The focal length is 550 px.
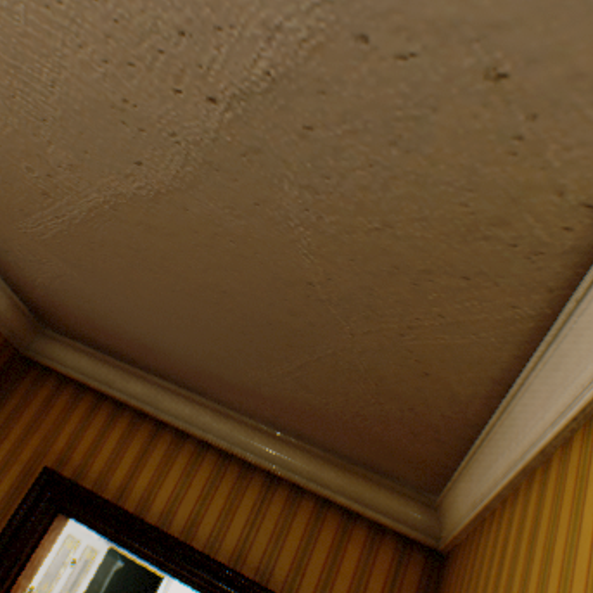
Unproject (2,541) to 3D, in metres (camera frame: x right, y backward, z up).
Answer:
(-1.74, -3.21, -1.44)

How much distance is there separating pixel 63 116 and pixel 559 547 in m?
1.76

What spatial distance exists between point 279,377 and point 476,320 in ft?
4.06

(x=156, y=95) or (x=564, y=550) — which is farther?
(x=156, y=95)

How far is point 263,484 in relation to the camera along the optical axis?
11.2 ft

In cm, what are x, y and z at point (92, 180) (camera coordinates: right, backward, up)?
(-74, -190, 42)

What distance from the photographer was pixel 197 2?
3.67 ft

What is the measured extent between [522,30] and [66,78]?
119 centimetres

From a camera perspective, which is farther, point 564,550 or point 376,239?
point 376,239

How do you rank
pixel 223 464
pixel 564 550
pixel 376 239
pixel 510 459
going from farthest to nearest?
pixel 223 464 → pixel 510 459 → pixel 376 239 → pixel 564 550

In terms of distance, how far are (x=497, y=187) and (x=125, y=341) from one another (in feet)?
8.48

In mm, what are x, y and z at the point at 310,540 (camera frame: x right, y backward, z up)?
(59, -3251, -1368)

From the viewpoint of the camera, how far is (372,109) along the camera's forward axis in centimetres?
118

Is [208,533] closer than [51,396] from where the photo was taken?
Yes

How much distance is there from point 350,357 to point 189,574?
1815 mm

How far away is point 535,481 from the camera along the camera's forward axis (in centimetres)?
175

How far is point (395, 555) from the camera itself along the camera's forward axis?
3.20 meters

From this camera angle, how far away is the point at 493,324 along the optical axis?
5.38 ft

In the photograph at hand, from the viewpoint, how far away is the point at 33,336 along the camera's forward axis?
3.85 meters

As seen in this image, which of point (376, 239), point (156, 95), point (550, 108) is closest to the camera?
point (550, 108)

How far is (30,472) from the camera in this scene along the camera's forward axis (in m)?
3.48

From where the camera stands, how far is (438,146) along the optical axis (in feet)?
3.92

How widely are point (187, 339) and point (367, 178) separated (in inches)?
67.0
